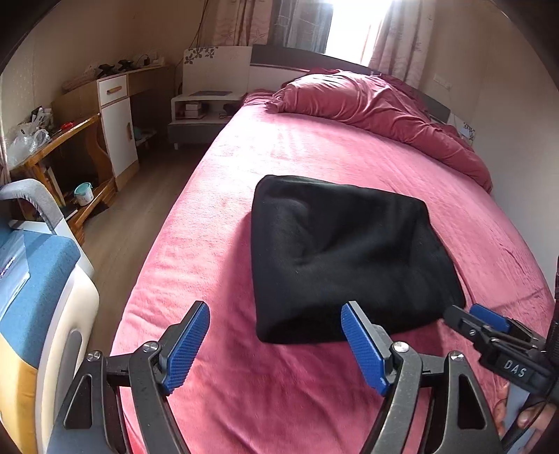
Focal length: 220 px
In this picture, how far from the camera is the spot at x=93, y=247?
Depth: 74.2 cm.
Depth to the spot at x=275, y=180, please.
Around 29.5 cm.
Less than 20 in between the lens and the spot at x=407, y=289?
Yes
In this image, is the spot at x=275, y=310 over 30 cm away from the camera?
No
